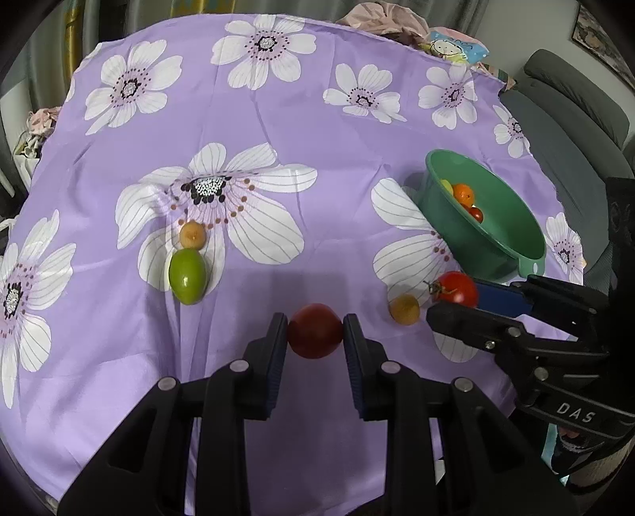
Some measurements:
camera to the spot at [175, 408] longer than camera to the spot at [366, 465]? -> No
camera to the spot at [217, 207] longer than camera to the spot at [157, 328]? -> Yes
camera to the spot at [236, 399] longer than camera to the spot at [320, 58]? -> No
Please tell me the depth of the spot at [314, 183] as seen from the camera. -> ~10.3 inches
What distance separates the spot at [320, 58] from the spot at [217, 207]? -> ~19.7 inches
